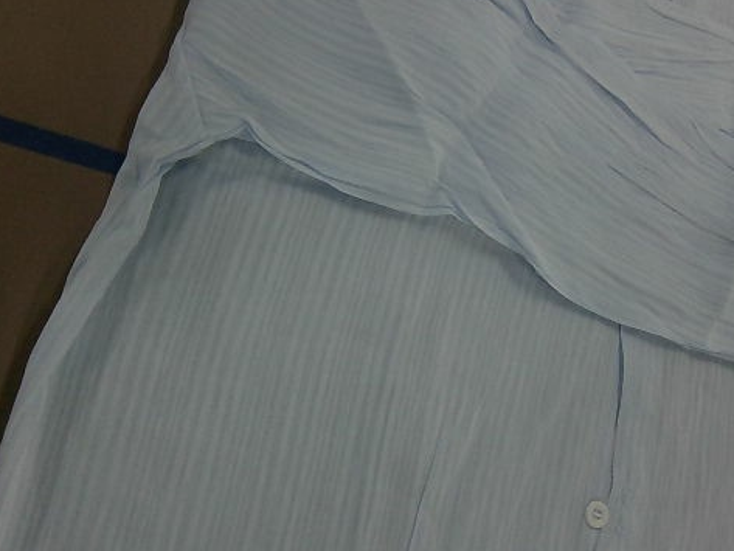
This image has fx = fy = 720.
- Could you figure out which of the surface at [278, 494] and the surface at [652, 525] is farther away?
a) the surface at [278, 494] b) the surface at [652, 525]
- b
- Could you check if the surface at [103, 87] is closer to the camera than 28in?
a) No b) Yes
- b
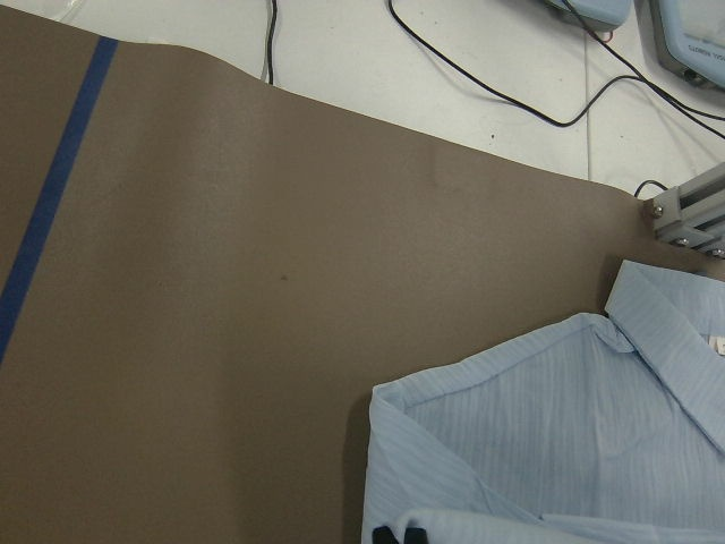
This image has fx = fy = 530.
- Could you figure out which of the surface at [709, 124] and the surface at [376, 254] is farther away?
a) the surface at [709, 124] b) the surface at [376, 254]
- a
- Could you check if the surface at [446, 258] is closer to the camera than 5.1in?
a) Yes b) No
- b
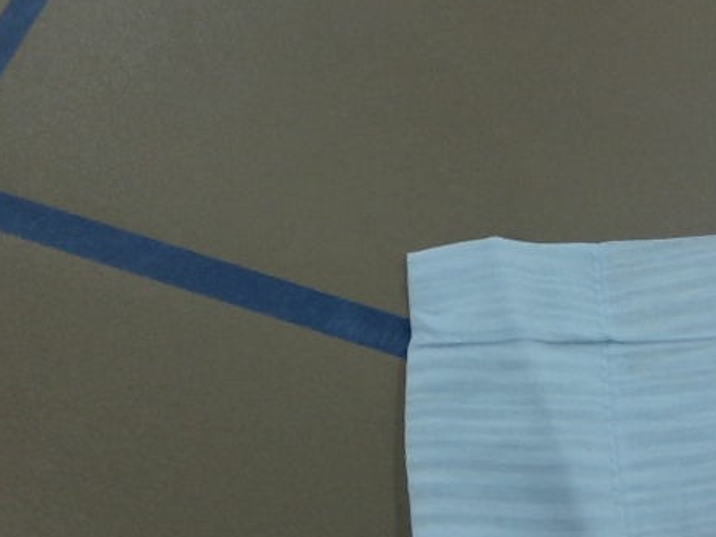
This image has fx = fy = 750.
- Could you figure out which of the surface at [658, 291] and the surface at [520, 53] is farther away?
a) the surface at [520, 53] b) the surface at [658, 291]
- a
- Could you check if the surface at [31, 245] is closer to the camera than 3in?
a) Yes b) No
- b
